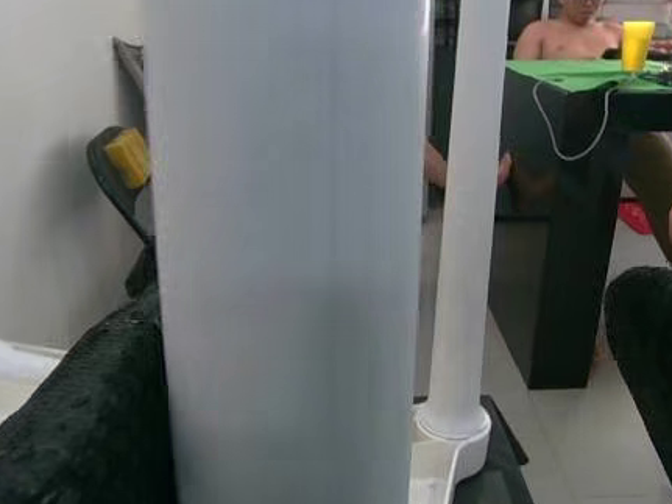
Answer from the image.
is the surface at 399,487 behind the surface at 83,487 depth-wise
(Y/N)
Y
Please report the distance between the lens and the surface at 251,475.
I'd estimate 3.0 inches.
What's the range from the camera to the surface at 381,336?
Roughly 2.9 inches.
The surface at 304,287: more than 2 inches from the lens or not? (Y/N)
Y
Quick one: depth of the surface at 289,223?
Maybe 2.6 inches.
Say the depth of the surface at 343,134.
Maybe 2.6 inches.
